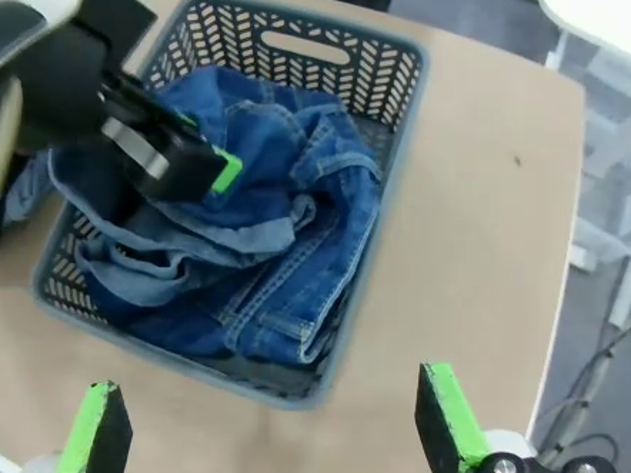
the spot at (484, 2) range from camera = 172.8 cm.
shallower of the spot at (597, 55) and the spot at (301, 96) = The spot at (301, 96).
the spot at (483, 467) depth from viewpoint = 9.2 cm.
